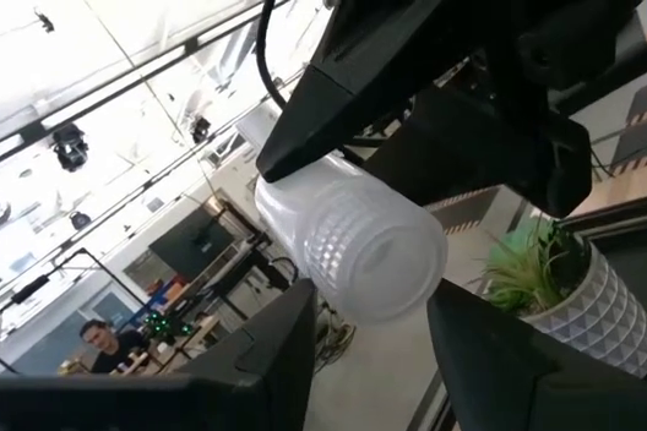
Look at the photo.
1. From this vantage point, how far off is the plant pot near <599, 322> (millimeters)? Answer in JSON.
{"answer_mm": 374}
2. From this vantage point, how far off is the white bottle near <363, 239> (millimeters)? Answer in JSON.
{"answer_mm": 91}
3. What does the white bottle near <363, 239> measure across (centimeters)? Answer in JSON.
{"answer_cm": 3}
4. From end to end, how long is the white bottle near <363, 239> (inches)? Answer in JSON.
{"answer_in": 2}
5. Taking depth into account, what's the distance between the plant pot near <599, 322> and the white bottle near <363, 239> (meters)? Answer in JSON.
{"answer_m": 0.38}
